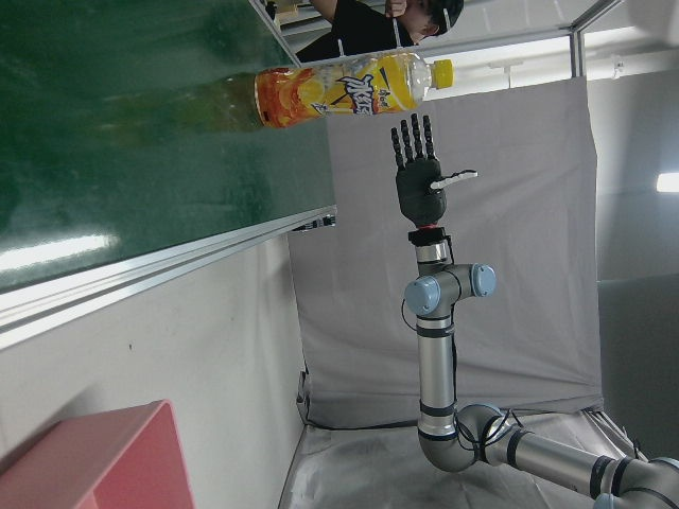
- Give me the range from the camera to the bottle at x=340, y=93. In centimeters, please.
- 54.3 centimeters.
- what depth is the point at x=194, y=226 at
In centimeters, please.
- 33.1 centimeters.
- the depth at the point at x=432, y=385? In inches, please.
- 42.3 inches.
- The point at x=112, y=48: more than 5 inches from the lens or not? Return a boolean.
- True
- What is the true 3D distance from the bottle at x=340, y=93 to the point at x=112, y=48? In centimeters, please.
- 32.3 centimeters.
